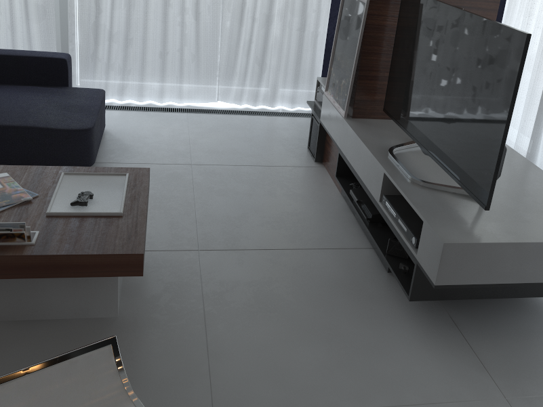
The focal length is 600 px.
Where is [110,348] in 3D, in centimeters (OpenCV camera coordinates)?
(-34, 30, 133)

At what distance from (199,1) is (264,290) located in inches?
109

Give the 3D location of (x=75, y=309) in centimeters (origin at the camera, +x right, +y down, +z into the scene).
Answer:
(-77, 41, 247)

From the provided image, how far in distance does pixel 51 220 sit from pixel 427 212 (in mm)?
1531

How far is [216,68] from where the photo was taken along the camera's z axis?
16.2 ft

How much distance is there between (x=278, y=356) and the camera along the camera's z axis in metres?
2.39

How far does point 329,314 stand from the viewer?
104 inches

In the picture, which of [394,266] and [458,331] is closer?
[458,331]

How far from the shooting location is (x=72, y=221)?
2.48 meters

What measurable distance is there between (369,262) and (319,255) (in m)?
0.25

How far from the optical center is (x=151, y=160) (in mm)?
3940

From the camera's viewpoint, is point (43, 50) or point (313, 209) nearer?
point (313, 209)

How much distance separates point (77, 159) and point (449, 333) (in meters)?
2.32

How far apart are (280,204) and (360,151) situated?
626 millimetres

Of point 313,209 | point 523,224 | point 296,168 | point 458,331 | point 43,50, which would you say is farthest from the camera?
point 43,50

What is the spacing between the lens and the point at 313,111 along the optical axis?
165 inches

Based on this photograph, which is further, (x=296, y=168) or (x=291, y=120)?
(x=291, y=120)

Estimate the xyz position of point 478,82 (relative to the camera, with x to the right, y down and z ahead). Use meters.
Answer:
(0.84, -0.49, 2.36)

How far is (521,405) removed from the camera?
2.27m

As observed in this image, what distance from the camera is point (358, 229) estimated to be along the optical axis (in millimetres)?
3349

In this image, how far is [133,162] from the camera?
3894mm

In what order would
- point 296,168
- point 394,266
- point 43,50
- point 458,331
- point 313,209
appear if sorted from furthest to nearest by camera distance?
point 43,50, point 296,168, point 313,209, point 394,266, point 458,331

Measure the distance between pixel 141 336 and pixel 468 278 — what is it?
4.24 feet
